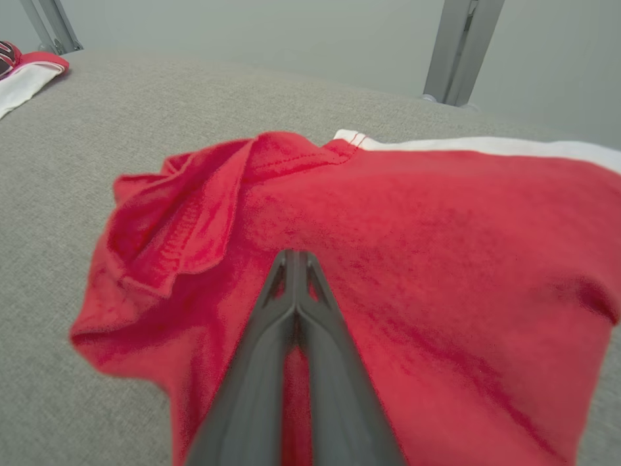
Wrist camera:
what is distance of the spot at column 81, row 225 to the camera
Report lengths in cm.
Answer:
~18.6cm
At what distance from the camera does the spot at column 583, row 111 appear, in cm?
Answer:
~49.2cm
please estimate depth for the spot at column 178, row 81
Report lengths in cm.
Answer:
~32.3cm
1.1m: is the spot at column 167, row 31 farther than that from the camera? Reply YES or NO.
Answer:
NO
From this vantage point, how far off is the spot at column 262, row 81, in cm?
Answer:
~32.7cm
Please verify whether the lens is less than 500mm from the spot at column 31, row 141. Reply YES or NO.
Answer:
YES
